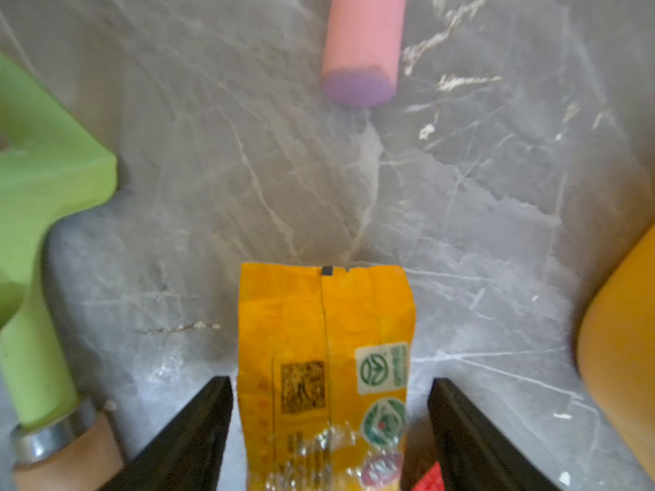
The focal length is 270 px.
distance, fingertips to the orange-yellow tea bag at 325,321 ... 2.8 cm.
